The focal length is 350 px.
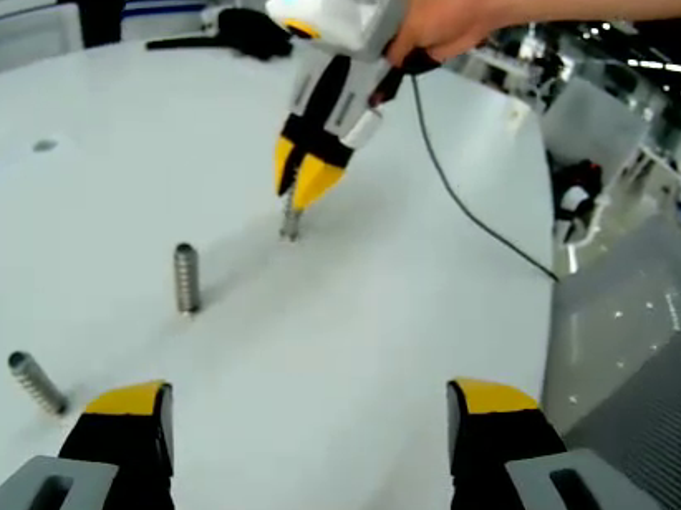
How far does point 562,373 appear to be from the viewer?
285 millimetres

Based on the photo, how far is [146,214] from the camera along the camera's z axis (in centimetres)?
28.4

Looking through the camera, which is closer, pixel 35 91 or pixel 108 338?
pixel 108 338

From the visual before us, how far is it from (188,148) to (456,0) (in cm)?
33.7

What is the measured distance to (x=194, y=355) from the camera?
207 millimetres

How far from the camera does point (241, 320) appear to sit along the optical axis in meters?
0.236

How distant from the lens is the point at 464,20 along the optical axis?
0.679ft

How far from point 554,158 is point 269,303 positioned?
1.300 metres

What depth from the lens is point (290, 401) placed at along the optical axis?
203 mm

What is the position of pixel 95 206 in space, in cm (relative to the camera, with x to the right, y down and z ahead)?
(-23.2, -4.2, 27.2)

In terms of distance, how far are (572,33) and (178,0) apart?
6.037 meters

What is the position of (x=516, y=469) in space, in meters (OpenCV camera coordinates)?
(0.041, 0.049, 0.062)

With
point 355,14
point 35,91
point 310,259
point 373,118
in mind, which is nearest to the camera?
point 355,14

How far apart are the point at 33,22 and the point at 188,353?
7.218 feet

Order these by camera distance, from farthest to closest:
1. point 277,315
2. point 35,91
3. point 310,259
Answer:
1. point 35,91
2. point 310,259
3. point 277,315

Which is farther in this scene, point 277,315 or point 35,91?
point 35,91

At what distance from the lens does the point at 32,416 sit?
0.435ft

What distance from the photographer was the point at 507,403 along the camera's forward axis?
0.091 m

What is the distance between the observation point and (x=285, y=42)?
2.633 feet

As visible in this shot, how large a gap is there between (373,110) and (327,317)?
0.153m

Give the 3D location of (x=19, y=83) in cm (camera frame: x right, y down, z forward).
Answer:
(-68.2, -35.2, 44.2)

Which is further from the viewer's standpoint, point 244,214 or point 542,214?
point 542,214

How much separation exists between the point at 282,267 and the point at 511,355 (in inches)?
8.33
